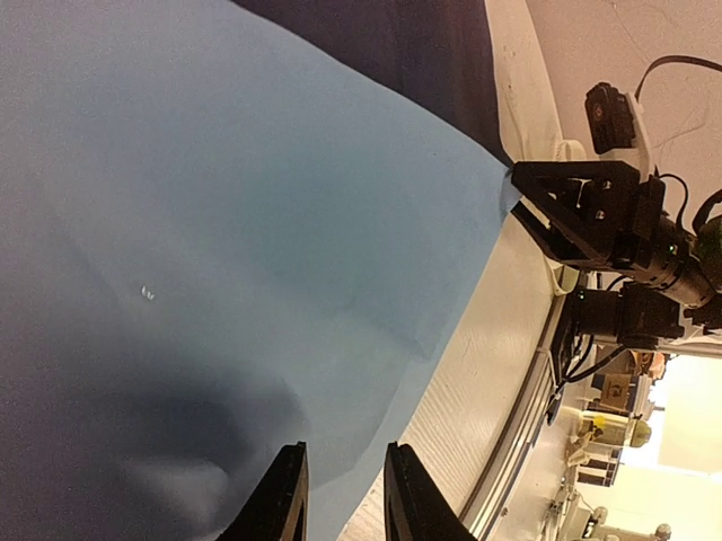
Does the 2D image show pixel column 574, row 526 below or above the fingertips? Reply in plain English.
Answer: In the 2D image, pixel column 574, row 526 is below the fingertips.
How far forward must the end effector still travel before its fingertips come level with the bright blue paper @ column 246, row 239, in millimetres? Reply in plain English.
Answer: Around 48mm to go.
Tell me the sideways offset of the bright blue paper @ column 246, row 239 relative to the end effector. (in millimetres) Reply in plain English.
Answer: Roughly 34mm to the left.
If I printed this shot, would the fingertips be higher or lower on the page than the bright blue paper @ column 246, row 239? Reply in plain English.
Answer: The fingertips are lower in the shot.
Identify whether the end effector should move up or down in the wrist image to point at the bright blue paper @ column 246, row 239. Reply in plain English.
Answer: Nudge it up.
